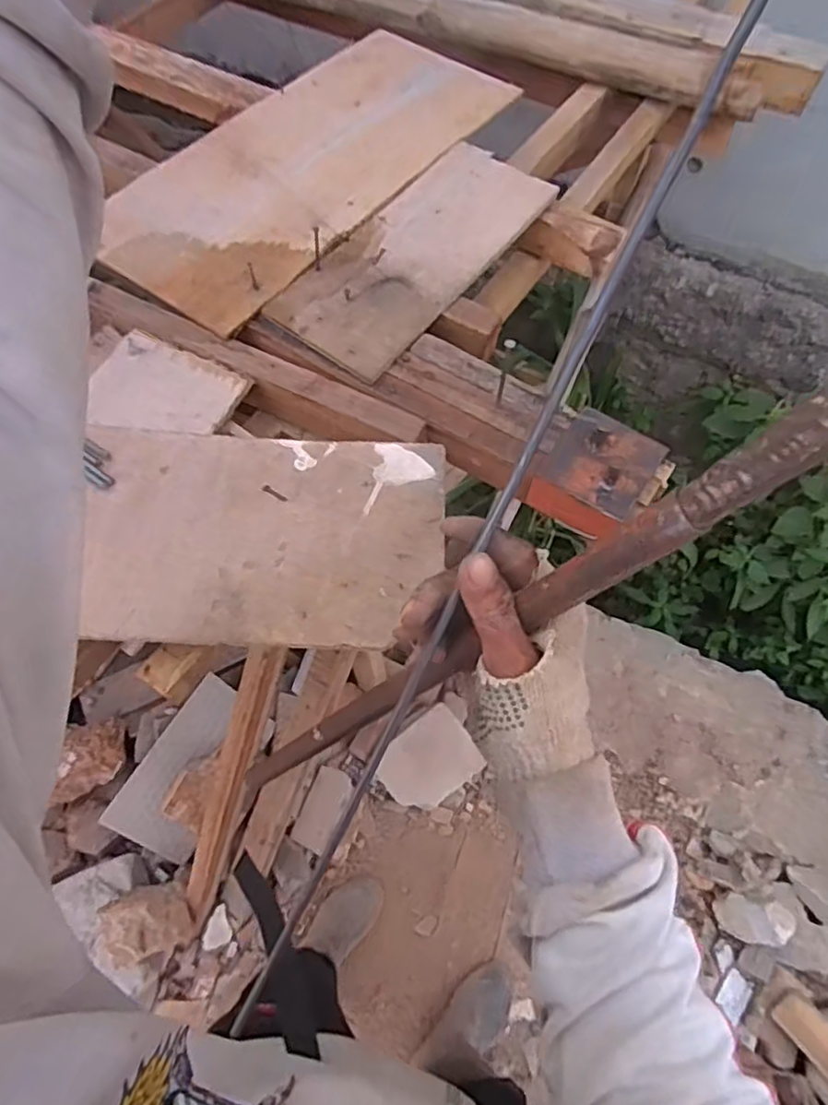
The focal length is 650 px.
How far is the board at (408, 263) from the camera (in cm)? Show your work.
Edges: (504, 162), (315, 352)
Physical span ≈ 29.7 cm
Span in pixels = √((504 - 315)² + (352 - 162)²) = 268 px
Distance from the camera = focal length × physical span / span in pixels = 650 × 29.7 / 268 = 72.0 cm
